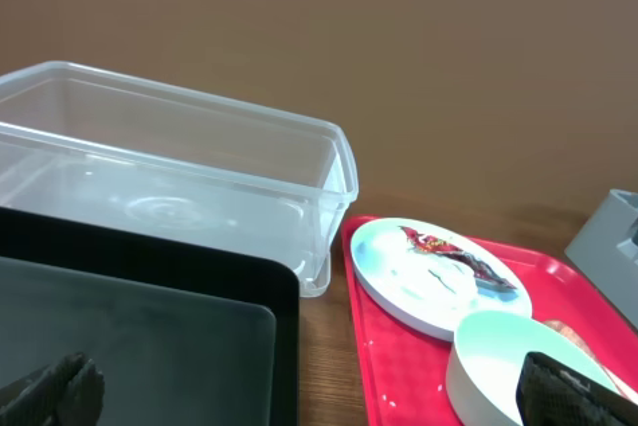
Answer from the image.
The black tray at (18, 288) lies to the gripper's left.
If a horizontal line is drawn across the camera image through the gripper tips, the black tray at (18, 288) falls above it.
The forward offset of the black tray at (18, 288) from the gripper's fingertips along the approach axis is 18.6 cm.
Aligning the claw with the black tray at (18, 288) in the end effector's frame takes 20.9 cm to the left and 10.8 cm down.
